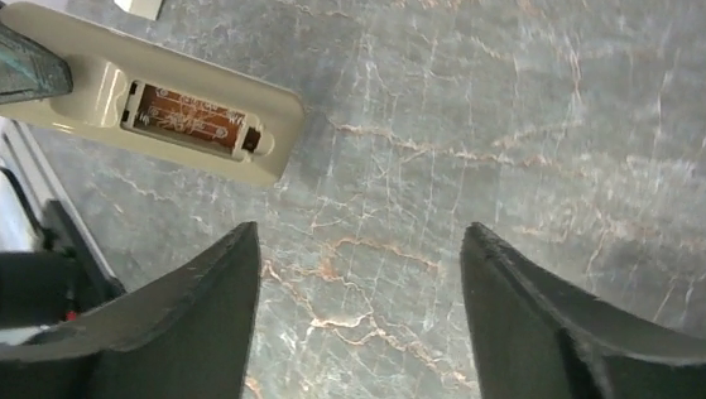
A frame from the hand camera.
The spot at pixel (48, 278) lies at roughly 44.0 cm from the camera.
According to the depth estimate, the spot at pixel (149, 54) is 22.8 cm from the camera.
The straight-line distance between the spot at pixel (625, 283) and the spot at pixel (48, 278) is 42.3 cm.
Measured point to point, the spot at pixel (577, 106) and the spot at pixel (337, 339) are 15.3 cm apart.
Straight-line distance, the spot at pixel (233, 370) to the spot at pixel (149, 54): 15.4 cm.
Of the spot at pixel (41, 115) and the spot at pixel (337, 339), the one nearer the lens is the spot at pixel (41, 115).
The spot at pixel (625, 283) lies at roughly 17.9 cm from the camera.
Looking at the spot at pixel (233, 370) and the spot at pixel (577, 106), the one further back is the spot at pixel (577, 106).
